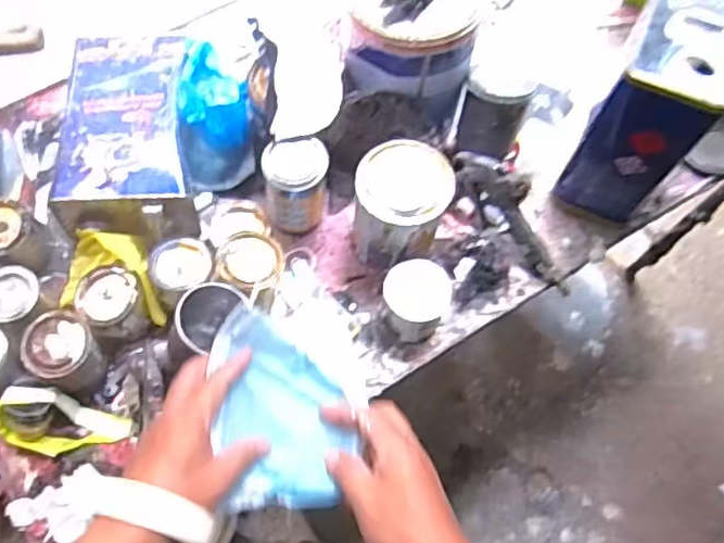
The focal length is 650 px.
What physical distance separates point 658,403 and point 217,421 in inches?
50.50

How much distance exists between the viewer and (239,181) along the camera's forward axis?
839 mm

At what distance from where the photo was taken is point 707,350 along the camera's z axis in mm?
1573

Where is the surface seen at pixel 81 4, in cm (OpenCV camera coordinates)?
(-83.3, -79.0, 184.7)

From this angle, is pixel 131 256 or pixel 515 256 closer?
pixel 131 256

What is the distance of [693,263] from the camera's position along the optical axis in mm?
1681

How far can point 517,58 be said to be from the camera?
996mm

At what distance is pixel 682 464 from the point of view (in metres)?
1.466

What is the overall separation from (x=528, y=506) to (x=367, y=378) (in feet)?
2.689

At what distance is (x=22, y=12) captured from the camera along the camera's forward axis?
5.951ft

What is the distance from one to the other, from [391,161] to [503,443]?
36.06 inches

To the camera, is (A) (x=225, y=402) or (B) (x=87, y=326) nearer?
(A) (x=225, y=402)

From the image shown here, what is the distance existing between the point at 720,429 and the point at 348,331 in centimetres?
109.6

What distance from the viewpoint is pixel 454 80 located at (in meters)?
0.798

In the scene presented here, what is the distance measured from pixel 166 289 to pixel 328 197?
0.820 ft

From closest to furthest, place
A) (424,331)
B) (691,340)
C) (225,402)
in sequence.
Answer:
(225,402), (424,331), (691,340)

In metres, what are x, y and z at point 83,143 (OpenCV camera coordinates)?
(-0.328, -0.150, 0.733)

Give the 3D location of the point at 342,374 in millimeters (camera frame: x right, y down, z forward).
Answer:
(-26, 120, 768)

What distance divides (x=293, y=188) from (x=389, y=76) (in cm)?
17.7

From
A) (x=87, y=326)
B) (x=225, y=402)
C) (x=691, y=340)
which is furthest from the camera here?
(x=691, y=340)

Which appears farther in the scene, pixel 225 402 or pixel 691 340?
pixel 691 340

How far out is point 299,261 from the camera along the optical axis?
0.820 meters

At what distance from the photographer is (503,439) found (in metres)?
1.456
